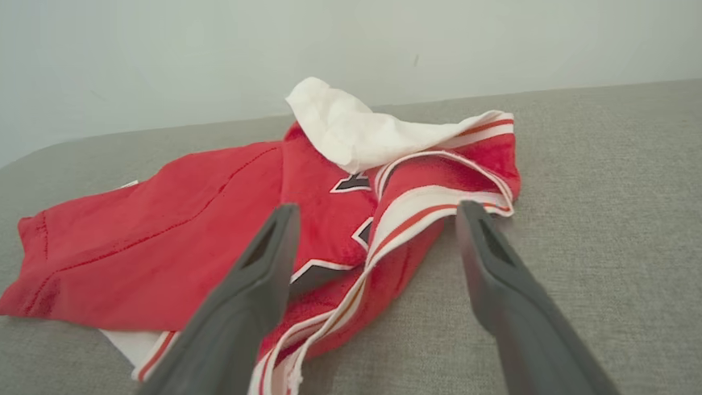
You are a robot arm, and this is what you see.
Q: Tell me whether the spot at (205, 263) is closer to the camera than the spot at (381, 355). Write 1 for yes and 0 for no.
A: 0
Q: What's farther from the viewpoint: the spot at (654, 352) or the spot at (279, 67)?
A: spot at (279, 67)
Q: If I'm looking through this camera, how far away is the spot at (456, 6)? (in centimetres) Digits only.
A: 50.5
